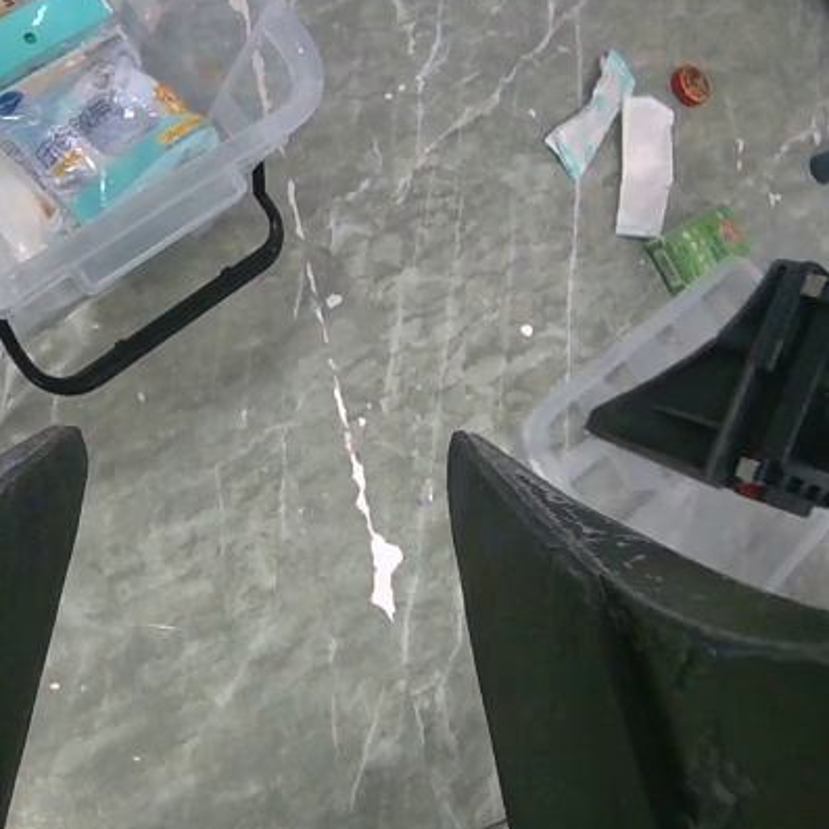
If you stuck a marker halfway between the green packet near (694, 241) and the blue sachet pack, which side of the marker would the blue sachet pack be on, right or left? left
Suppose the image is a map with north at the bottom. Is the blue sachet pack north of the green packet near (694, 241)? no
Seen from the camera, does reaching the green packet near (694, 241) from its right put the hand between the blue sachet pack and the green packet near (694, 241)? no
